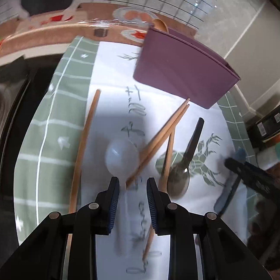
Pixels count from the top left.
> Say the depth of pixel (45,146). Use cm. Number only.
11.7
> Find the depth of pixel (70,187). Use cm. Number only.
11.7
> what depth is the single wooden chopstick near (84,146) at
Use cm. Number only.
14.6
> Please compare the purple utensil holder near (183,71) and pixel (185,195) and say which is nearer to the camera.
pixel (185,195)
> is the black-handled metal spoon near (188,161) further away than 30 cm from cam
no
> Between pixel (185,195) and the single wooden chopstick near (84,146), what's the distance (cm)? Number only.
14.2
